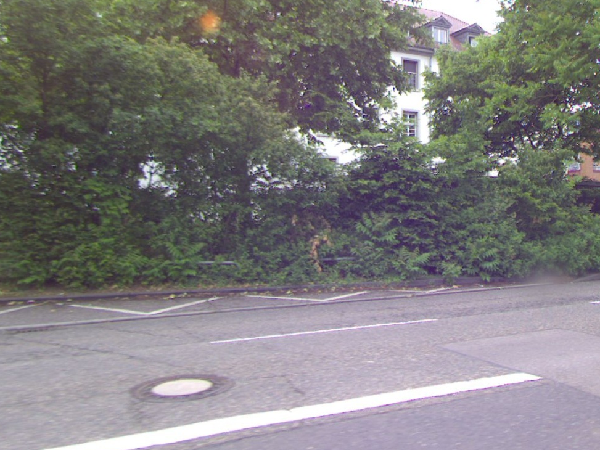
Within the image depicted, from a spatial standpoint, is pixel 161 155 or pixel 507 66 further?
pixel 507 66

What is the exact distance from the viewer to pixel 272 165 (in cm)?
1228

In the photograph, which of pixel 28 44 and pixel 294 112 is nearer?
pixel 28 44

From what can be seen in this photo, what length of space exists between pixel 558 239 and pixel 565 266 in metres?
0.64

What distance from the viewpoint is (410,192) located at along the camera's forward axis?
13285 millimetres

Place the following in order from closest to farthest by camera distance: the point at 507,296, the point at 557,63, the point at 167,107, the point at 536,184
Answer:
the point at 507,296
the point at 167,107
the point at 536,184
the point at 557,63

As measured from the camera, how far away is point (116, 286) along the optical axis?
1147cm

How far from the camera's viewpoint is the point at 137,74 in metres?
11.2

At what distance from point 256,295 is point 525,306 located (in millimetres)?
4784

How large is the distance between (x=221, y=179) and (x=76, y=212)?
101 inches

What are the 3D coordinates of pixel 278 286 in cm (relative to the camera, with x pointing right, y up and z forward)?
(-37, -110, 1164)

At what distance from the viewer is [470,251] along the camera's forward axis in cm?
1267

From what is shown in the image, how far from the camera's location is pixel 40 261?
1133 centimetres

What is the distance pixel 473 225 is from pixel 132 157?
7.22 metres

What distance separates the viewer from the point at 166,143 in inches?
455

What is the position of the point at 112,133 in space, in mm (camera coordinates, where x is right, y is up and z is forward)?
(-3285, 1579, 11337)

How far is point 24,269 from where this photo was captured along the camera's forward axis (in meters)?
11.3

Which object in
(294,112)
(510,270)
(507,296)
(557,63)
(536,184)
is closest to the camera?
(507,296)

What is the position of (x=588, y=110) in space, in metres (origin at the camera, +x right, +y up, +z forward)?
(14.41, 5.50, 28.48)

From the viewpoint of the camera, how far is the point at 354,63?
19.4 metres

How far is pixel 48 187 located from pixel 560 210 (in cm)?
1094

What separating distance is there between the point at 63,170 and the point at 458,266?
7.96 metres

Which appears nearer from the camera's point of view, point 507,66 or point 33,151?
point 33,151
